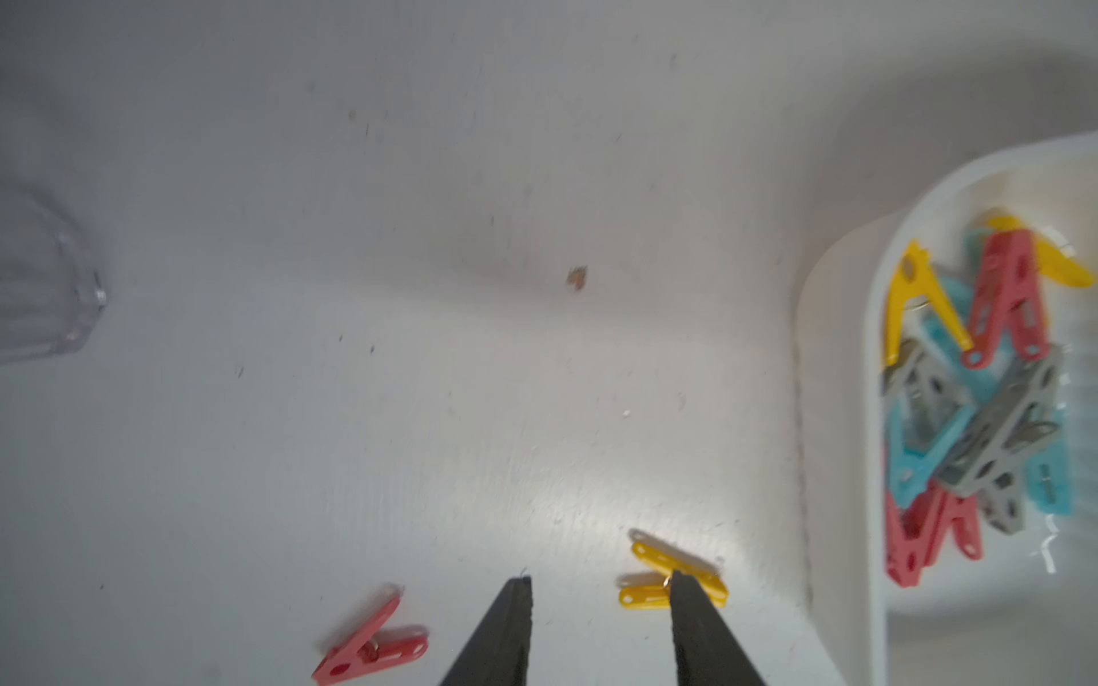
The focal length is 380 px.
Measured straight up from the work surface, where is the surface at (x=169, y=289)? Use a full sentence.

Relative to the work surface, the height of the surface at (x=169, y=289) is 0.0 centimetres.

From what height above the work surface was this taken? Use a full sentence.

The lens's height over the work surface is 18.5 centimetres.

